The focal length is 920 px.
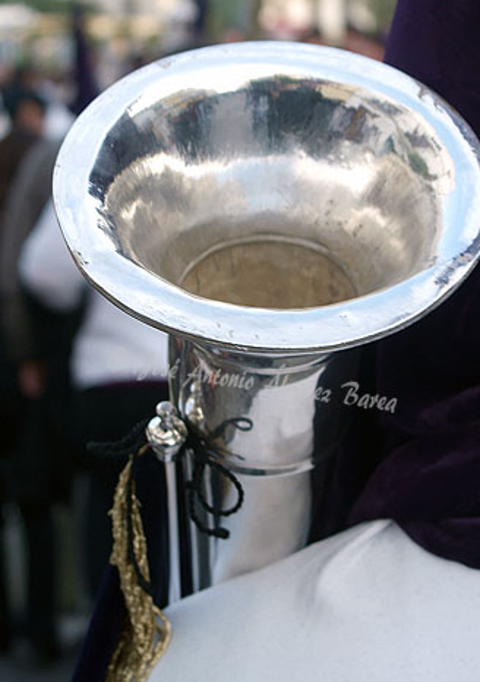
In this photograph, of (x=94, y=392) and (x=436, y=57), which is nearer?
(x=436, y=57)

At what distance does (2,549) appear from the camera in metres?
3.51

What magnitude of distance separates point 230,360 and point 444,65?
54cm

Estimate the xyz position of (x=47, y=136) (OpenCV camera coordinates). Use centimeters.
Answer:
(-71, -75, 338)

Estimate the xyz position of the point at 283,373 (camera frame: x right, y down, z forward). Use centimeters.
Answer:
(6, 4, 126)

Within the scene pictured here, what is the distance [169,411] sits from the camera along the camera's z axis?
4.36 feet

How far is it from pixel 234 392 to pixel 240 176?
323mm

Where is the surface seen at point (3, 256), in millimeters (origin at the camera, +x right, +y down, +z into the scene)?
(-812, -290, 3188)

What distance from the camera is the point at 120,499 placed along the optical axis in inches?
56.0

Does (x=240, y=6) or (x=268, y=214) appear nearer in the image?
(x=268, y=214)

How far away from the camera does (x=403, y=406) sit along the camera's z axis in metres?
1.41

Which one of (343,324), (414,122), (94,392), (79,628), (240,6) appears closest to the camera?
(343,324)

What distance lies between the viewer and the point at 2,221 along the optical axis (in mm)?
3247

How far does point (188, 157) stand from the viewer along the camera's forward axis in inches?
52.0

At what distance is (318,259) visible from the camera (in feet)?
4.43

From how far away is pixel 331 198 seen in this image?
134 cm

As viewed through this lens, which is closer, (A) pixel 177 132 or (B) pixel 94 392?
(A) pixel 177 132

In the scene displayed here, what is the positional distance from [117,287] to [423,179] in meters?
0.44

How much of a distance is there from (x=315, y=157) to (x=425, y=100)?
0.60 ft

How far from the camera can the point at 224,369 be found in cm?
126

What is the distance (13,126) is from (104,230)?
102 inches

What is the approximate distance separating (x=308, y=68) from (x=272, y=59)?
5 centimetres

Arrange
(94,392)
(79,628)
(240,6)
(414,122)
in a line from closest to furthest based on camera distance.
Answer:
(414,122) → (94,392) → (79,628) → (240,6)
